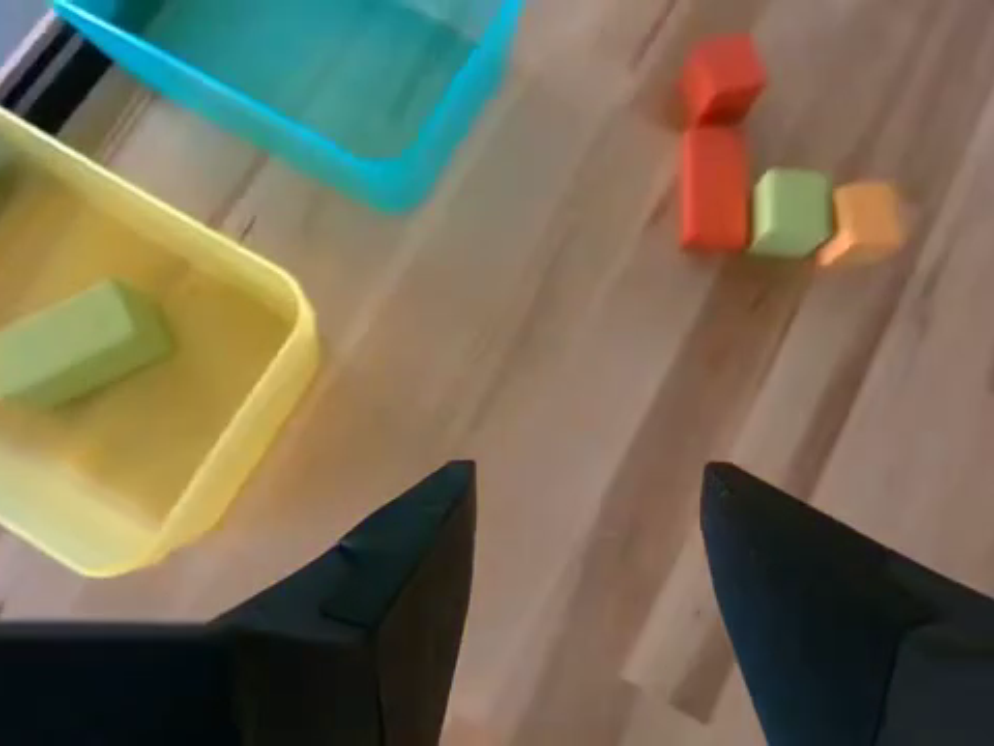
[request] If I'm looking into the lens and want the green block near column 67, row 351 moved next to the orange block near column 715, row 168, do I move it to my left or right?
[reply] left
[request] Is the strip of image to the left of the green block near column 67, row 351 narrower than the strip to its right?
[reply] yes
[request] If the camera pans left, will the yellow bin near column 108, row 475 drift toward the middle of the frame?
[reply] yes
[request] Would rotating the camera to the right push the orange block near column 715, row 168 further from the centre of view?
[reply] no
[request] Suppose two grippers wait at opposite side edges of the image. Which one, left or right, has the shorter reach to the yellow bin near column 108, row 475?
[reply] left
